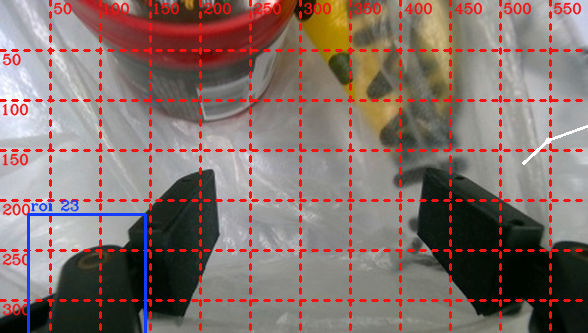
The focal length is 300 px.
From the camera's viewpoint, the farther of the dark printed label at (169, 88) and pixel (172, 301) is the dark printed label at (169, 88).
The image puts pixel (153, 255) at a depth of 0.06 m.
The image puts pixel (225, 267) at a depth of 0.12 m.
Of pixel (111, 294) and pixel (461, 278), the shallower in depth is pixel (111, 294).
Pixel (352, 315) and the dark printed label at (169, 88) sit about 0.11 m from each other.
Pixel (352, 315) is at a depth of 0.12 m.
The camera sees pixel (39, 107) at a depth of 0.12 m.
